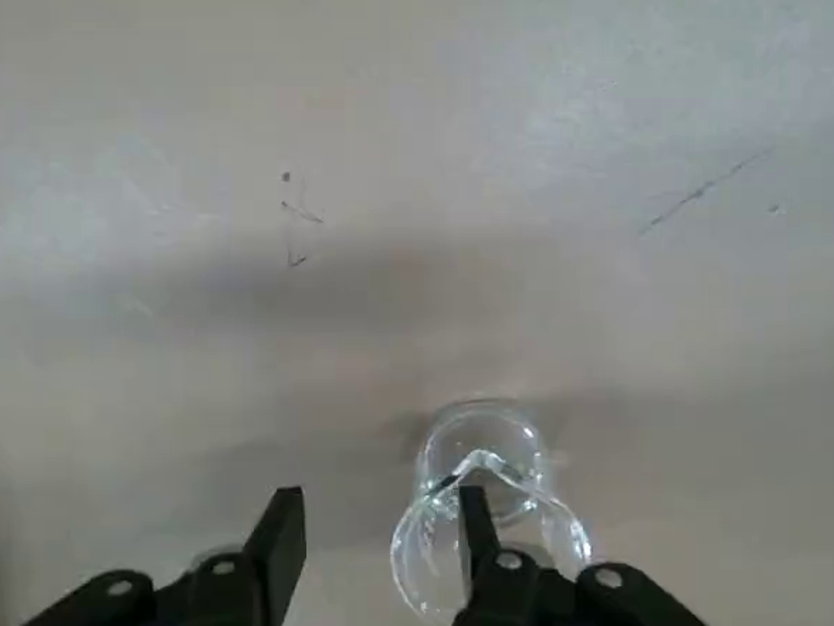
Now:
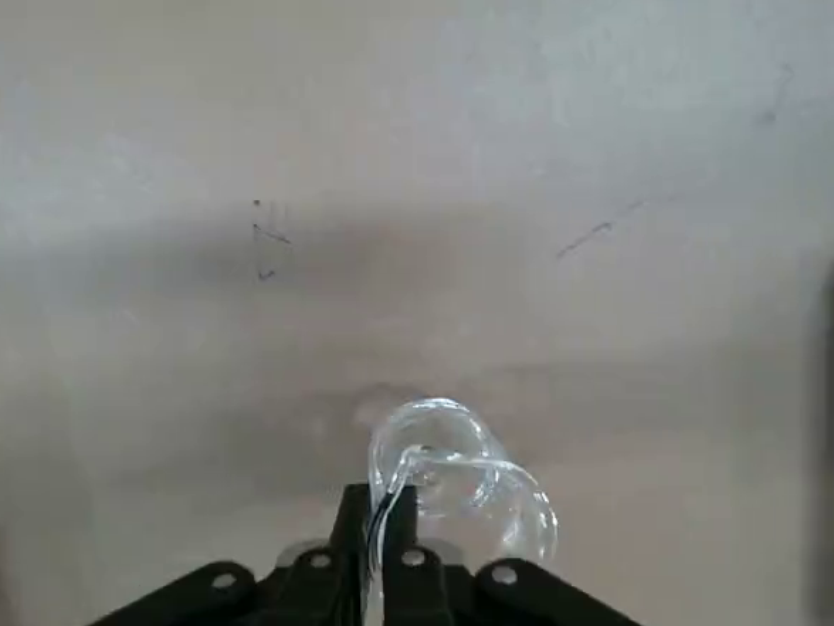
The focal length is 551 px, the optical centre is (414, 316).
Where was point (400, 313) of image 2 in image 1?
[450, 305]
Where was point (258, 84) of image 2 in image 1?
[289, 41]
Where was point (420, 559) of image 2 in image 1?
on the gripper
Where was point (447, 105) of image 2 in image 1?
[507, 59]
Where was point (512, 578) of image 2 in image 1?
on the gripper
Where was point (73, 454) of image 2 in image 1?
[81, 467]
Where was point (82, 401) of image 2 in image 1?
[92, 406]
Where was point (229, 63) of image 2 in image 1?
[256, 18]
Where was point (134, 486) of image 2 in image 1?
[146, 504]
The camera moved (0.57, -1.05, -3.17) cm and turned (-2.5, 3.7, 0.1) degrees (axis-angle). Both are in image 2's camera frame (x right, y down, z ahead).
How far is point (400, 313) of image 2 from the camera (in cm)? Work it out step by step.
In image 1: (450, 305)
Lens distortion: small
Corrected for the turn = (450, 305) rotated by (2.5, -3.7, -0.1) degrees = (414, 281)
Parallax in y = 281 - 313 = -32 px
Pixels from centre = 281 - 316 = -35 px
Depth = (focal length * move down - pixels from centre * move ahead) / parallax = (551 * (-1.05) - (-35) * (-3.17)) / (-32) = (-578.55 - 110.95) / (-32) = -689.5 / (-32) = 21.5 cm
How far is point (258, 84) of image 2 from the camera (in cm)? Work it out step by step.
In image 1: (289, 41)
Lens distortion: small
Corrected for the turn = (289, 41) rotated by (2.5, -3.7, -0.1) degrees = (247, 5)
Parallax in y = 5 - 84 = -79 px
Pixels from centre = 5 - 316 = -311 px
Depth = (focal length * move down - pixels from centre * move ahead) / parallax = (551 * (-1.05) - (-311) * (-3.17)) / (-79) = (-578.55 - 985.87) / (-79) = -1564.42 / (-79) = 19.8 cm
